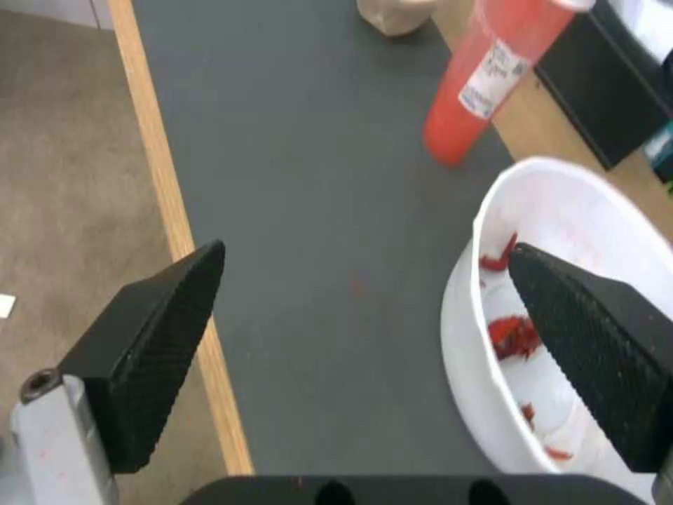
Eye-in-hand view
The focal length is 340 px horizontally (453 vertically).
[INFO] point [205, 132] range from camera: 33.3 cm.
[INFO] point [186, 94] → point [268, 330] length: 20.2 cm.
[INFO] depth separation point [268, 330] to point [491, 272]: 8.3 cm.
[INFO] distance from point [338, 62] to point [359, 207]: 15.9 cm.
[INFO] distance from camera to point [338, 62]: 42.2 cm.
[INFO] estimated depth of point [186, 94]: 34.3 cm.
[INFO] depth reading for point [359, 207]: 35.2 cm.
